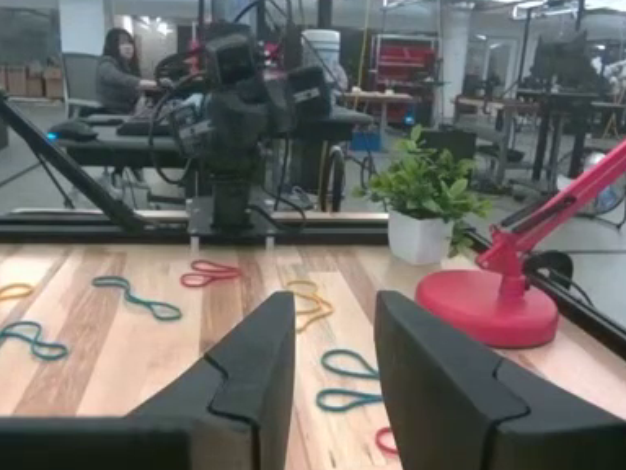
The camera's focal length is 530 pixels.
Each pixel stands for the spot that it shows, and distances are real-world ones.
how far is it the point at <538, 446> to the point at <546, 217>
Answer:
Around 21.7 in, point to point.
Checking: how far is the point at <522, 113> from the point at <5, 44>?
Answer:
Roughly 169.5 in in a straight line.
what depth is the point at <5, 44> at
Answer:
I'd say 156.1 in.
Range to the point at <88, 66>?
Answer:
Maybe 139.0 in.
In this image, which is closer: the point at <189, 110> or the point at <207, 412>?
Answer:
That's the point at <207, 412>.
